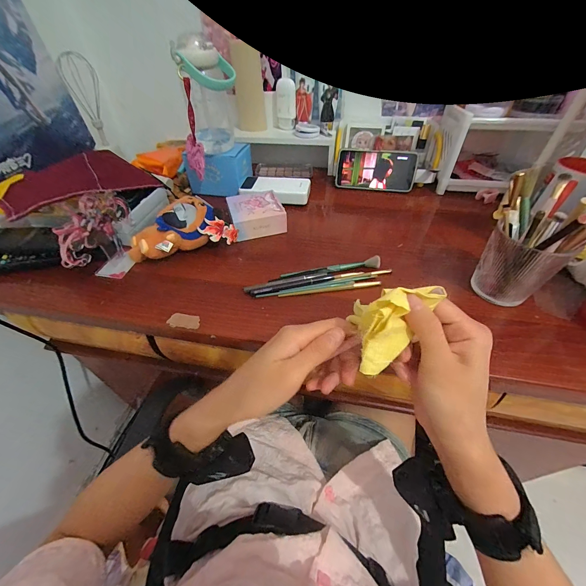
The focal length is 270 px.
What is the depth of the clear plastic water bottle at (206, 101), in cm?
49.5
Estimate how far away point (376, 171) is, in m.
0.592
